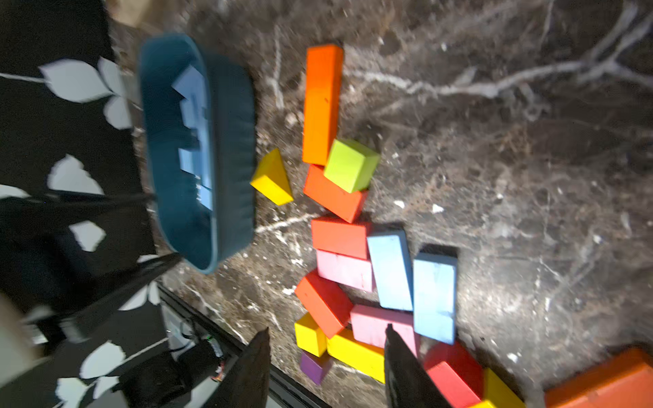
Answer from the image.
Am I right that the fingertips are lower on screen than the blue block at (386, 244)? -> Yes.
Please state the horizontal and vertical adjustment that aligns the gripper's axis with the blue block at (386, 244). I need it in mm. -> 51 mm right, 20 mm down.
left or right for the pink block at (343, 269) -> Right.
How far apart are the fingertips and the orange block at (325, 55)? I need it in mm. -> 192 mm.
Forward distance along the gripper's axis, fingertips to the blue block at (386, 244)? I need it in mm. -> 95 mm.
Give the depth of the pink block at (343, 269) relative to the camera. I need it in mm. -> 220 mm.
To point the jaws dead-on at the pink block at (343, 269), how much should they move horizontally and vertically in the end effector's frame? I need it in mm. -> 18 mm right, 59 mm down.
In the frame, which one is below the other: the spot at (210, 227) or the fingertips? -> The fingertips.
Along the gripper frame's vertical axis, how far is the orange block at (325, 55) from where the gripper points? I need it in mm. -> 109 mm up.
